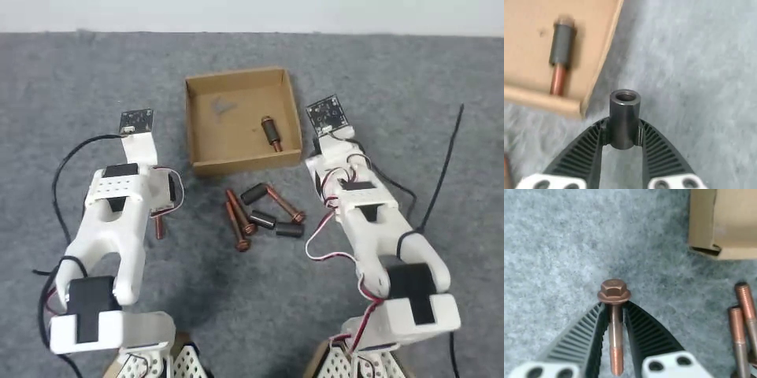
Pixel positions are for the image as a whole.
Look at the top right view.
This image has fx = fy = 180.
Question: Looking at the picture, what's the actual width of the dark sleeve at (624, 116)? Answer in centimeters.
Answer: 1.8

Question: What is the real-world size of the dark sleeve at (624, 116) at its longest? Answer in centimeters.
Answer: 3.8

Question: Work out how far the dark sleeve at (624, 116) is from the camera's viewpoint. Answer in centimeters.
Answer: 10.2

